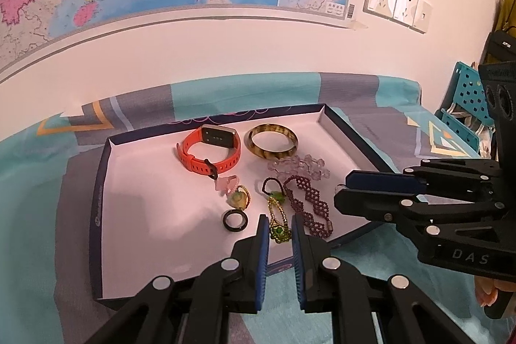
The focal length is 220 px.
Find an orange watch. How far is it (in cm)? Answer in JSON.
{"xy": [218, 136], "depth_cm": 25.4}
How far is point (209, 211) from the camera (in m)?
0.197
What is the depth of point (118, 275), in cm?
12.6
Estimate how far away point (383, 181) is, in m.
0.149
